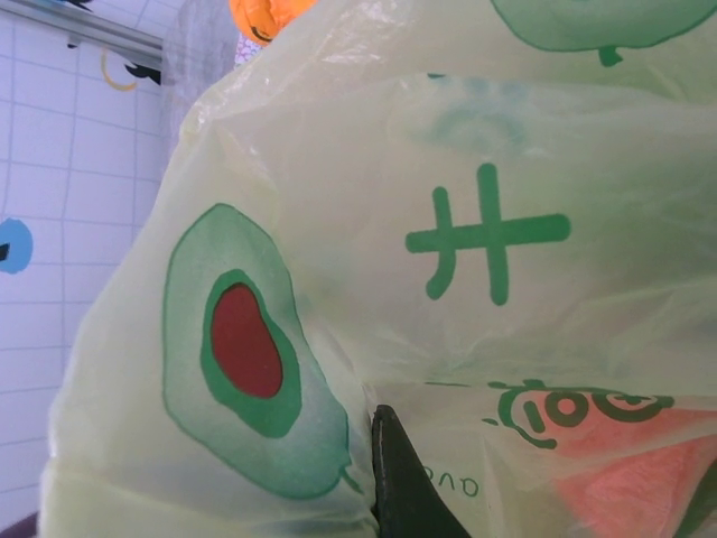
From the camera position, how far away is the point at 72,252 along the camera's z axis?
705 millimetres

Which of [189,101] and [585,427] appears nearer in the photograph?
[585,427]

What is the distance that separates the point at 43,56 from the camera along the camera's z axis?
0.691 m

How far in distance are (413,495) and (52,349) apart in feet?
2.615

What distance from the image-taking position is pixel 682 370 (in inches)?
5.58

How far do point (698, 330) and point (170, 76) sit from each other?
76.8cm

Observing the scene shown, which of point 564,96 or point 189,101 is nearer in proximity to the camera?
point 564,96

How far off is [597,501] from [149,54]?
2.966 ft

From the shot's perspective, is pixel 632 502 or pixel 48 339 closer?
pixel 632 502

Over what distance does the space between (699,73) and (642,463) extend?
5.30 inches

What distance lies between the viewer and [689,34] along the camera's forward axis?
147 millimetres

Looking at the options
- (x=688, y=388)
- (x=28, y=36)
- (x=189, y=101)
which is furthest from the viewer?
(x=28, y=36)

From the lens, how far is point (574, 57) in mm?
162

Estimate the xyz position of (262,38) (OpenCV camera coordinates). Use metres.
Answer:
(-0.073, -0.170, 0.320)

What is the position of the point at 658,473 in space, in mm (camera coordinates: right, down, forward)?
(101, 70, 148)

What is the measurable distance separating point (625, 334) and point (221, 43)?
54.0cm

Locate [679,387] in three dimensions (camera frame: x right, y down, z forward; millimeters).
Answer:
(105, 39, 144)

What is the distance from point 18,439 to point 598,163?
0.838 metres

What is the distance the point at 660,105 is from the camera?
0.486ft

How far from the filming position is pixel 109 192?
0.742 m

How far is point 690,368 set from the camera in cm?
14.0

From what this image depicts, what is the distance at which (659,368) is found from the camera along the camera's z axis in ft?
0.478

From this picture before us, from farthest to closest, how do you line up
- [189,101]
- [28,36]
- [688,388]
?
[28,36]
[189,101]
[688,388]
